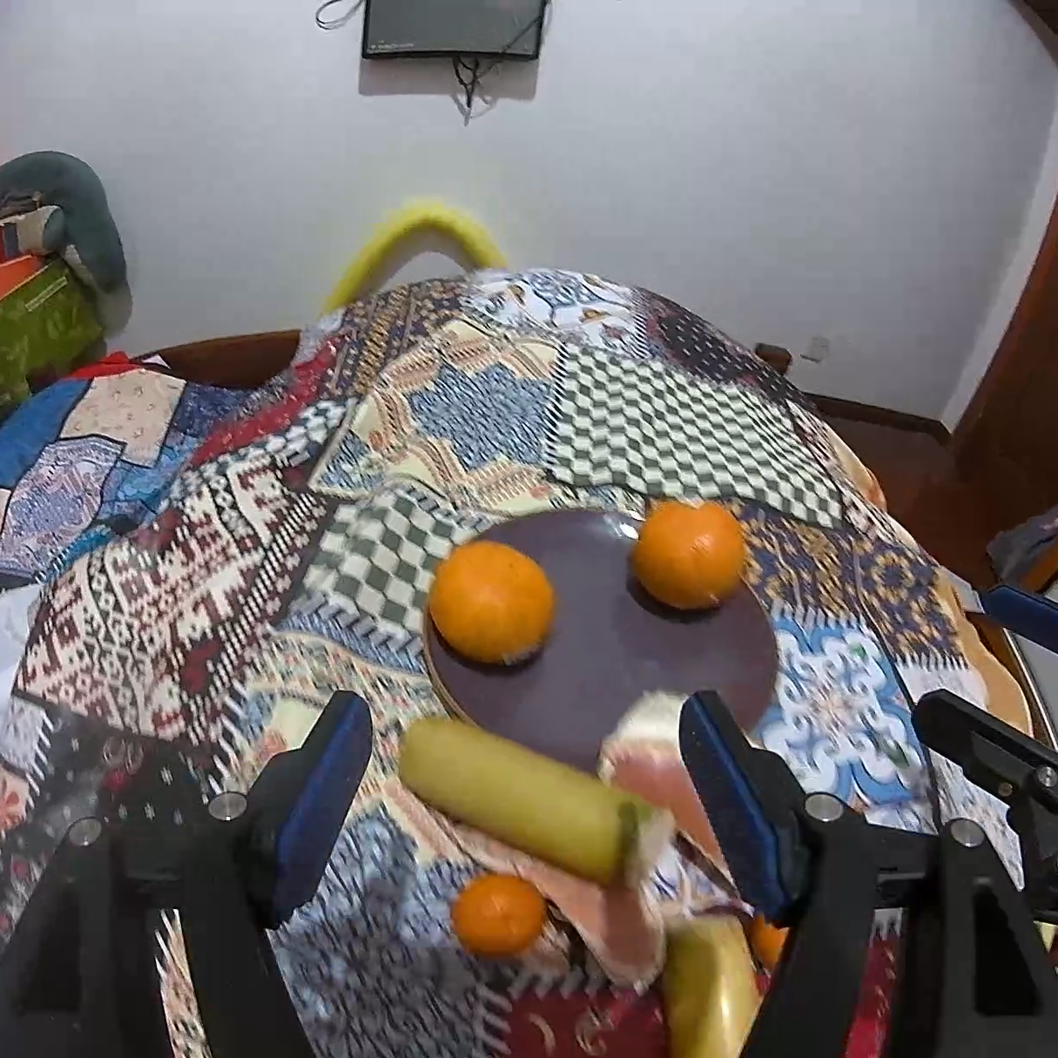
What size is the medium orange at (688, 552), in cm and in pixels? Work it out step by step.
Physical span: about 6.1 cm
Edge pixels: (688, 502), (688, 609)
Span in pixels = 609 - 502 = 107 px
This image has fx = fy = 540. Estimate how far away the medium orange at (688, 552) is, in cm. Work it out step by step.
Distance = focal length * physical span / span in pixels = 540 * 6.1 / 107 = 30.8 cm
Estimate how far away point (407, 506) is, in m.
0.327
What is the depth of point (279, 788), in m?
0.077
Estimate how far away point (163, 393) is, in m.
0.681
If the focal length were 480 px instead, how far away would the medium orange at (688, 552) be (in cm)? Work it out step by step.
Distance = focal length * physical span / span in pixels = 480 * 6.1 / 107 = 27.4 cm
